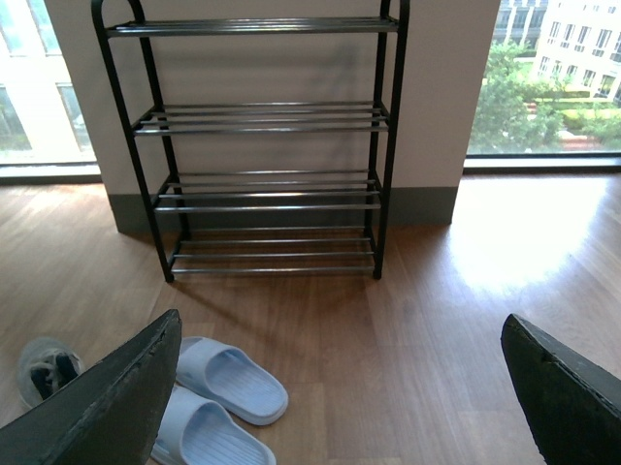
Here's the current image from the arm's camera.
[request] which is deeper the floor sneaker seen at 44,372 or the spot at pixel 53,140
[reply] The spot at pixel 53,140.
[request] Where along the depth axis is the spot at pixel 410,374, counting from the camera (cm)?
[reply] 68.1 cm.
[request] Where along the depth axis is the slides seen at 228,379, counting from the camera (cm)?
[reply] 64.6 cm.
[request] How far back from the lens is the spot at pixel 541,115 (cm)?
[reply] 135.2 cm.
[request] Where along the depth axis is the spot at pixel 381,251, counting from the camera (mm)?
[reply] 866 mm.
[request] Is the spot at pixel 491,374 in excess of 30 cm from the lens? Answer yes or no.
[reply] Yes.
